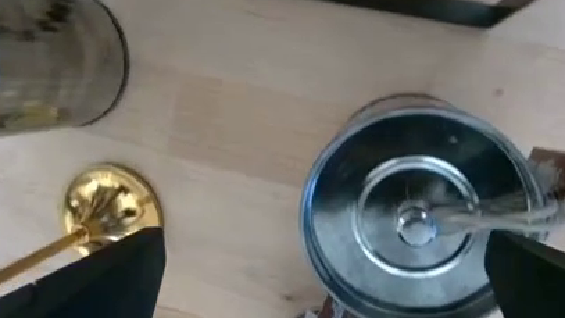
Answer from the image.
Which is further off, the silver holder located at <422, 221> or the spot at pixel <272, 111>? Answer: spot at pixel <272, 111>
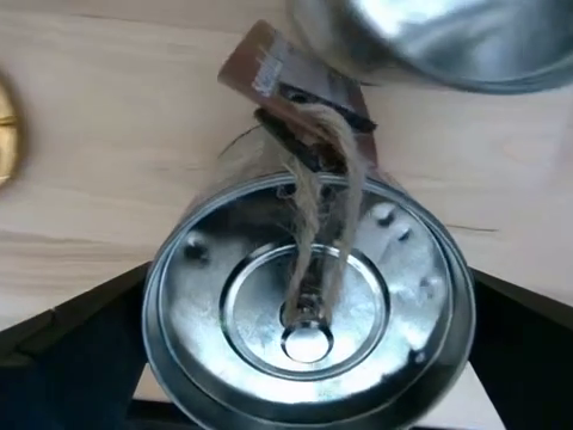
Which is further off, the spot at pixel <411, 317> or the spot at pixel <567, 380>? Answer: spot at pixel <411, 317>
